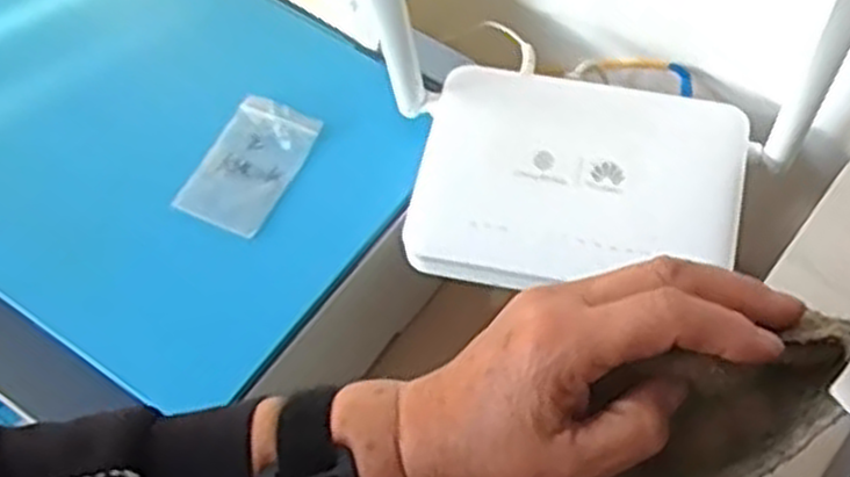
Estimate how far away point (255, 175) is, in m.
0.579
